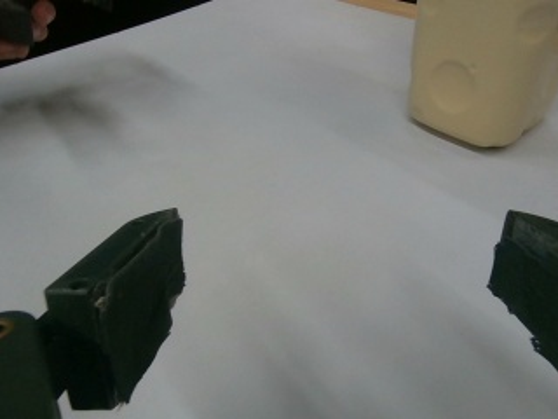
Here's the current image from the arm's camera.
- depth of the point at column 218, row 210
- 0.242 metres
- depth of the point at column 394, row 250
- 0.202 metres
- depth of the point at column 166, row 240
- 0.082 metres
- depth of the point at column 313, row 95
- 0.331 metres
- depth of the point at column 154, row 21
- 0.519 metres
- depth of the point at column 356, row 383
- 0.157 metres
